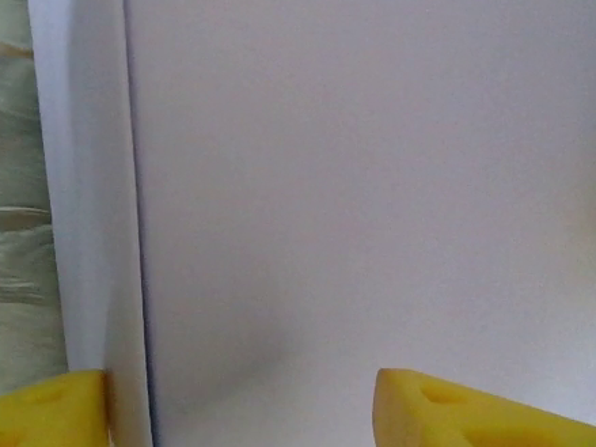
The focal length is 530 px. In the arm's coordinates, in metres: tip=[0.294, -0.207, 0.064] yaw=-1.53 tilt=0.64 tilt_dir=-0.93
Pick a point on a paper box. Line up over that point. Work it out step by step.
Paper box: at (342, 158)
Spot straight below the gripper: (233, 393)
Error right in the image ~ 0.025 m
Error up in the image ~ 0.042 m
Image right, in the arm's axes = (cos(yaw), sin(yaw)) = (cos(-1.53), sin(-1.53)) = (0.041, -0.999)
Image up, in the arm's axes = (-sin(yaw), cos(yaw)) = (0.999, 0.041)
Move = error right * image right + error up * image up = 0.025 * (0.041, -0.999) + 0.042 * (0.999, 0.041) = (0.043, -0.023) m
Target = tip + move = (0.294, -0.207) + (0.043, -0.023) = (0.337, -0.230) m
Length of the move = sqrt(0.043**2 + (-0.023)**2) = 0.049 m
Lined up to begin with (within 0.02 m)? 0.049 >= 0.02, so no
